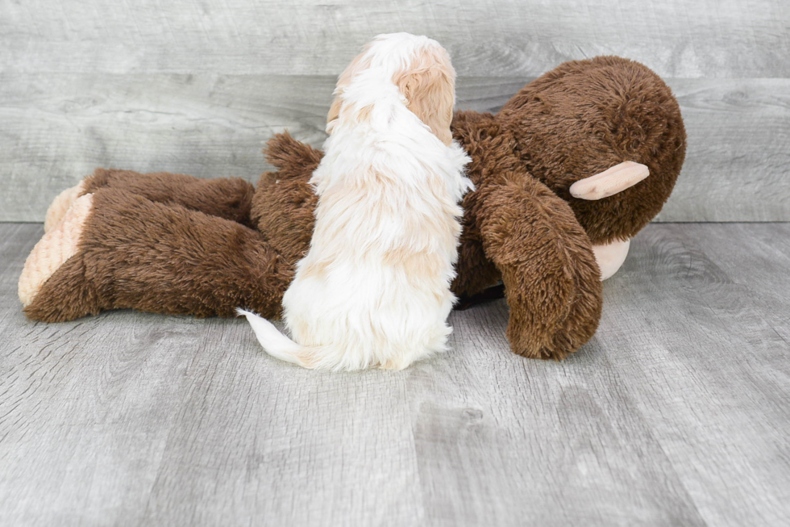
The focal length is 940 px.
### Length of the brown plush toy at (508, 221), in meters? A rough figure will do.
0.53 m

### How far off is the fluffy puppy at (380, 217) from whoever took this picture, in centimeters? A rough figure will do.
68 cm

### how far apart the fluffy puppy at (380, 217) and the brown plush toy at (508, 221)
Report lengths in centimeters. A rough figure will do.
10 cm

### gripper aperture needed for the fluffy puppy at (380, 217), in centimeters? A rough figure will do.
11 cm

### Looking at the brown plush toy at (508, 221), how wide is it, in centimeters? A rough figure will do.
22 cm

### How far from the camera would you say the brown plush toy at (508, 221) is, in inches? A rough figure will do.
28 in

